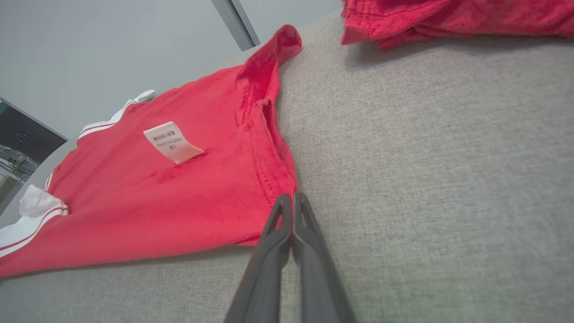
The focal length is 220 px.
(1) Camera-to-surface at <280, 109> range? Use centimetres.
Solution: 18.6 centimeters
(2) For my depth test, please say which of the surface at <175, 13> and the surface at <233, 239> is the farther object.
Solution: The surface at <175, 13>
(3) How much distance separates the camera from the surface at <503, 281>? Use centimetres.
Solution: 7.9 centimeters
(4) How far is the surface at <503, 281> to the surface at <233, 239>? Use centimetres.
Solution: 12.2 centimeters
(5) camera to the surface at <93, 170> distance pls
Use centimetres.
Solution: 26.6 centimeters
